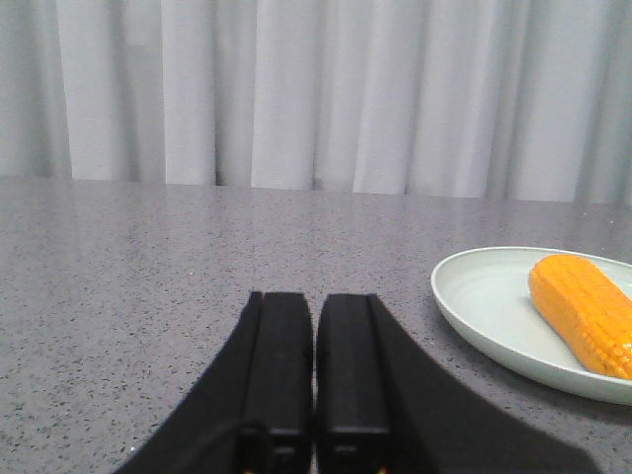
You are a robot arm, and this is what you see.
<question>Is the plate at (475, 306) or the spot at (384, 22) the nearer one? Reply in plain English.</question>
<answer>Looking at the plate at (475, 306) and the spot at (384, 22), what sits nearer the lens is the plate at (475, 306).</answer>
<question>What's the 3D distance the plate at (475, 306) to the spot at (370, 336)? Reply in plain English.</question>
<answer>Measured point to point, the plate at (475, 306) and the spot at (370, 336) are 29.2 cm apart.</answer>
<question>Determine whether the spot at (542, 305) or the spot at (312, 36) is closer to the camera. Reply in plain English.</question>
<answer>For the spot at (542, 305) versus the spot at (312, 36), closer to the camera is the spot at (542, 305).</answer>
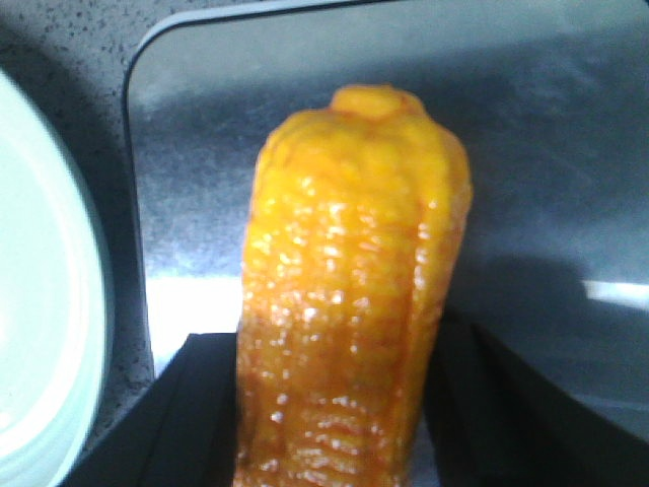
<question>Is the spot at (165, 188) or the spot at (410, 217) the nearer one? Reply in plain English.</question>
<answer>Looking at the spot at (165, 188) and the spot at (410, 217), what sits nearer the lens is the spot at (410, 217).</answer>
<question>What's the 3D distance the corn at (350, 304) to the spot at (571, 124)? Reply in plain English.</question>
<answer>Measured point to point, the corn at (350, 304) and the spot at (571, 124) are 7.1 cm apart.</answer>
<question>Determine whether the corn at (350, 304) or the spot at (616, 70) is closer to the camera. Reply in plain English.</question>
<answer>For the corn at (350, 304) versus the spot at (616, 70), closer to the camera is the corn at (350, 304).</answer>
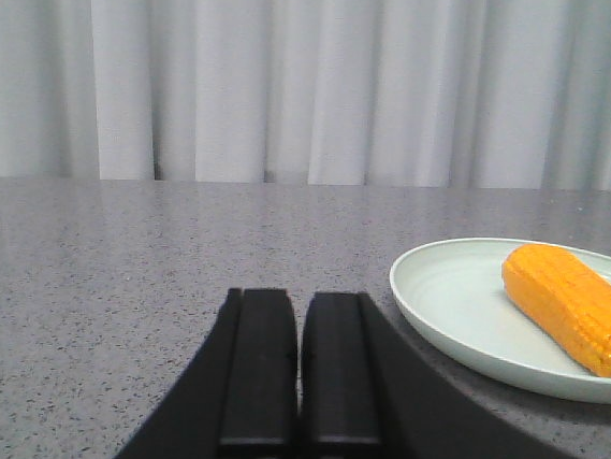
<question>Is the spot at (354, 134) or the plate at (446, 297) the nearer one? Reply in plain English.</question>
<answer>Looking at the spot at (354, 134) and the plate at (446, 297), what sits nearer the lens is the plate at (446, 297).</answer>
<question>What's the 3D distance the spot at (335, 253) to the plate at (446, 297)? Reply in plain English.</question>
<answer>Measured point to point, the spot at (335, 253) and the plate at (446, 297) are 12.4 cm apart.</answer>
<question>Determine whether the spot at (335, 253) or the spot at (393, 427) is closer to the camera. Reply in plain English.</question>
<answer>For the spot at (335, 253) versus the spot at (393, 427), closer to the camera is the spot at (393, 427).</answer>
